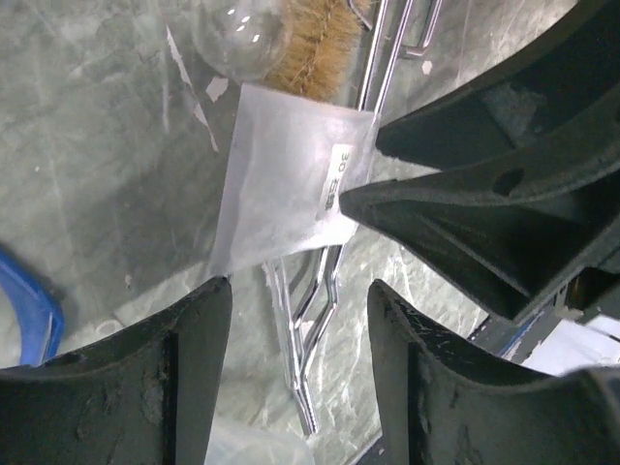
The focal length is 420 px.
**What depth would a depth sensor at the camera report for point 246,397, in millimetres? A rough figure will do.**
About 202 mm

**So how far away from us is point 500,147 in this picture, in millimetres? A rough figure will do.**
About 161 mm

**Which is closer to the camera if you compare point 246,246 and point 485,142?**
Point 246,246

